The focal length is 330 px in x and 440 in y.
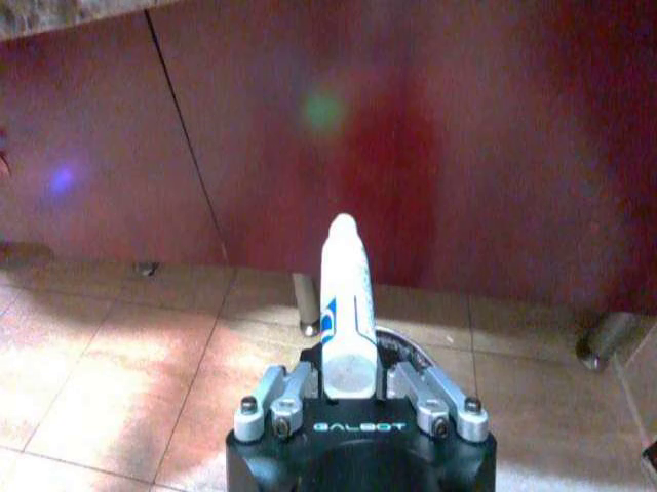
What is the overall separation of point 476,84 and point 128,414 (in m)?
0.81

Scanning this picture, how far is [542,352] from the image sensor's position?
704 mm

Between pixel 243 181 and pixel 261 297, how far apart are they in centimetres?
37.0

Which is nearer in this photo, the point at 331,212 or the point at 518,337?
the point at 331,212

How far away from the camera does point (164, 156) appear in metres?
0.54

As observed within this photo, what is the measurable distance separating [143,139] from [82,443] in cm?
52.5

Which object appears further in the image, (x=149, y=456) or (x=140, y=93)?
(x=149, y=456)

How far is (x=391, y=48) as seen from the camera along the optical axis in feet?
1.26

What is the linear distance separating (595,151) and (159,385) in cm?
85.7

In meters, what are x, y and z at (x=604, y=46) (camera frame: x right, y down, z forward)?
(0.285, -0.162, 0.345)

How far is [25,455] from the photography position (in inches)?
27.75

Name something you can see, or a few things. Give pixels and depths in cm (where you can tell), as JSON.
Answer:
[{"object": "dark wooden panel", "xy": [411, 154], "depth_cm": 45.2}, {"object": "tube", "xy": [345, 305]}]

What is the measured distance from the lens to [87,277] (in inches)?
37.79

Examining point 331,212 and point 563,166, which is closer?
point 563,166

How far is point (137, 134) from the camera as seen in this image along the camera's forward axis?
523 mm

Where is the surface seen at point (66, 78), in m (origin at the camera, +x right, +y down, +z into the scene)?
(-0.394, -0.196, 0.492)

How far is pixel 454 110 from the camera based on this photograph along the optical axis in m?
0.41

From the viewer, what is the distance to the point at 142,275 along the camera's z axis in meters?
0.95
